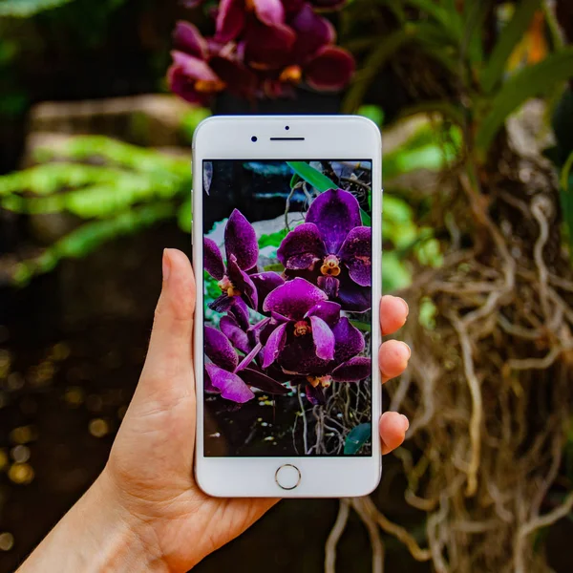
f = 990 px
So how far away from us is the white phone frame in this picture? [m] 0.415 meters
How far is the white iphone from me, looking through this camera? [m] 0.408 meters
What's the depth to pixel x=283, y=410? [m] 0.414 meters
Where along the depth axis is pixel x=461, y=298, counting from the camera? [m] 0.502 meters
Depth of pixel x=265, y=435 from the viewer? [m] 0.414 meters
How far off is pixel x=330, y=400 from whoever took this picture? [m] 0.414 meters
